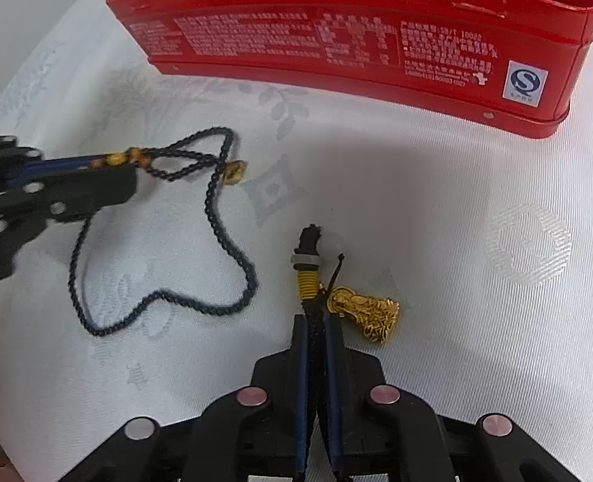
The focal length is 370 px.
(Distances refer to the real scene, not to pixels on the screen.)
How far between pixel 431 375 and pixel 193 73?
0.20 m

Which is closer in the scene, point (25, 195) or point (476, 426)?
point (476, 426)

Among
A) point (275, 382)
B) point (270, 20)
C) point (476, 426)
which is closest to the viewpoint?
point (476, 426)

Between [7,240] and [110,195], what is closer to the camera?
[7,240]

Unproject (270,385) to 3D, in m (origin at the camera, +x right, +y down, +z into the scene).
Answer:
(-0.007, 0.037, 0.088)

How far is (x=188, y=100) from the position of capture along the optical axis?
0.637ft

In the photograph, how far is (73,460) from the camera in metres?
0.14

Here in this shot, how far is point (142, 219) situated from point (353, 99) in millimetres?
118

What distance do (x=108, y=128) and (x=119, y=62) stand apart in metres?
0.08

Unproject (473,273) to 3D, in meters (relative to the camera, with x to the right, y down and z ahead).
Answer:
(0.062, 0.012, 0.116)

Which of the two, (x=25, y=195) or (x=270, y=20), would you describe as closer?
(x=25, y=195)

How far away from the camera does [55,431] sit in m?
0.14

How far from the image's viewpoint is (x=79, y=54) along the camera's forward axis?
0.30 meters

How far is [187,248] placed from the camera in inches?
6.14

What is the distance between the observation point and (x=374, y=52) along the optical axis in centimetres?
12.7

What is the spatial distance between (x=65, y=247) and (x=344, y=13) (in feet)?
0.63

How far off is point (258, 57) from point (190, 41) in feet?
0.14

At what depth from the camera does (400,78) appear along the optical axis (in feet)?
0.44

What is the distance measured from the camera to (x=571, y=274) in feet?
0.34

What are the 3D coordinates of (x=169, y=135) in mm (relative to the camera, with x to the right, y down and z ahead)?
(-71, -58, 188)

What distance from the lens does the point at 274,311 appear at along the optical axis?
0.13 meters

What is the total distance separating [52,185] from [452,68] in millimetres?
162

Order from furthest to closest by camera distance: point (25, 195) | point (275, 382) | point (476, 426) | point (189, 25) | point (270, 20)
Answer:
point (189, 25) > point (270, 20) > point (25, 195) > point (275, 382) > point (476, 426)
